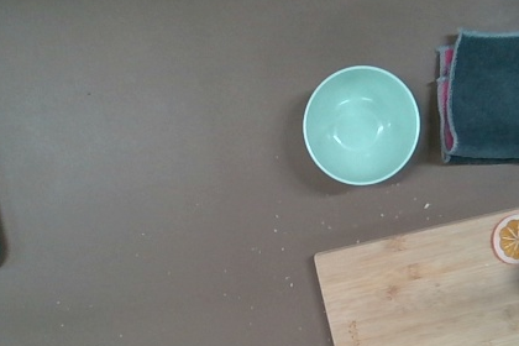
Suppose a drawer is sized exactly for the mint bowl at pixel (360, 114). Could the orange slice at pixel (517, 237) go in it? Yes.
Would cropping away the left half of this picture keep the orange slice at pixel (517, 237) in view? Yes.
